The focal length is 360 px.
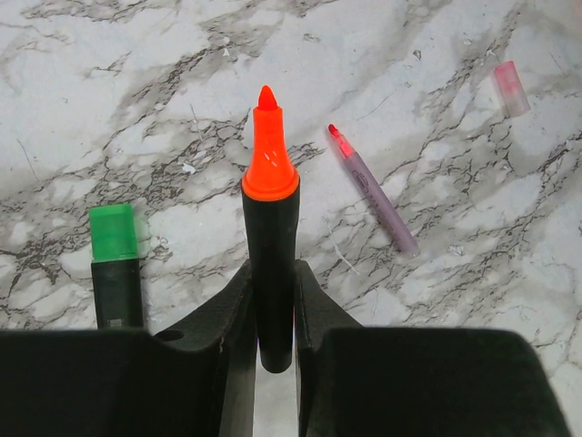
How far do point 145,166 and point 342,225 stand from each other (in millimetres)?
138

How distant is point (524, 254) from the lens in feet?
0.836

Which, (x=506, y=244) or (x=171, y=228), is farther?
(x=506, y=244)

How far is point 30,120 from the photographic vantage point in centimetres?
23.2

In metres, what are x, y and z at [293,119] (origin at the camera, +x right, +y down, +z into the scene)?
(-0.001, -0.072, 0.249)

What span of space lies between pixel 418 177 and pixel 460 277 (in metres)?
0.076

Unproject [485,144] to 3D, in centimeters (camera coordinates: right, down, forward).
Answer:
(14.1, -5.8, 26.0)

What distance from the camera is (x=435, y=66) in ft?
0.861

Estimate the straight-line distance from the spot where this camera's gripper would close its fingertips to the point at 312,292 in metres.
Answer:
0.045

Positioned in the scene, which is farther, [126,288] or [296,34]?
[296,34]

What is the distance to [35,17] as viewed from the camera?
0.239m

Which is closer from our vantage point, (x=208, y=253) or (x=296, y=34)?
(x=208, y=253)

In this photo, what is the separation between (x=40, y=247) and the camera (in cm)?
22.6

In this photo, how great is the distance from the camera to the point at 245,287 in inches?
4.39

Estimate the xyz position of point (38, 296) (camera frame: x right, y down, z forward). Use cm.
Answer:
(-16.1, 4.6, 22.3)

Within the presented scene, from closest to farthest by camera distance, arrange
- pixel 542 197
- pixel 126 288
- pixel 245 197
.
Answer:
1. pixel 245 197
2. pixel 126 288
3. pixel 542 197

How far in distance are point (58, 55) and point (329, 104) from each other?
18.7 cm

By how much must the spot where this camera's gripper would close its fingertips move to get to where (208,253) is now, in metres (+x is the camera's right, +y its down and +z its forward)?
(-0.049, 0.001, 0.086)

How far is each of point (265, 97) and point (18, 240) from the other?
0.715ft

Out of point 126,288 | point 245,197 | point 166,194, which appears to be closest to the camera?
point 245,197

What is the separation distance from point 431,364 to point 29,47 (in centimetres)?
30.8

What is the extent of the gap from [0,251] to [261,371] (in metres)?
0.183

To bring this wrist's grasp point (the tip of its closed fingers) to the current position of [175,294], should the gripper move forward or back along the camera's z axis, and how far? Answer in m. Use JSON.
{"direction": "forward", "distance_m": 0.081}

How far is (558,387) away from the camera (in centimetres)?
24.8

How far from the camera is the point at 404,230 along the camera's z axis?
9.33 inches

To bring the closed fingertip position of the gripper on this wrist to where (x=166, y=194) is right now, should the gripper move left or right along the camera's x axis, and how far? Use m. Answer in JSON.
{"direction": "left", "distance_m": 0.078}

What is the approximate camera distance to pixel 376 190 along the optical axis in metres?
0.239
